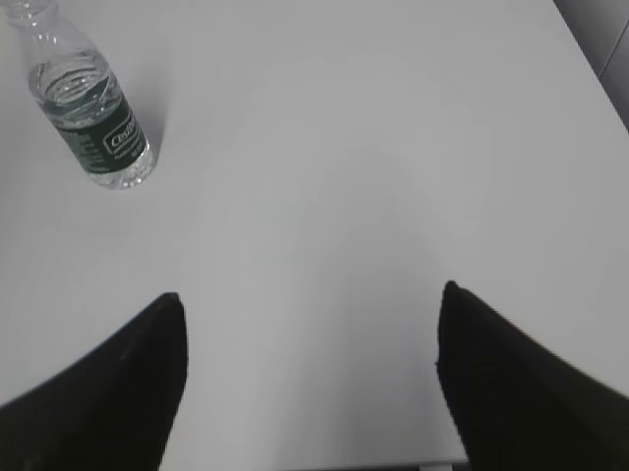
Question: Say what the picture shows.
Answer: A clear plastic bottle with a dark green label stands at the upper left of a mostly empty pale tabletop, with two dark gripper fingers reaching in from the bottom corners.

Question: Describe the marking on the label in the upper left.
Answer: Pale lettering on dark green

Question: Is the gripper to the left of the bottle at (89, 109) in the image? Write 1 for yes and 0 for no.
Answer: 0

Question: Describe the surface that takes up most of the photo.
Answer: It is a smooth, plain, pale grey or white tabletop.

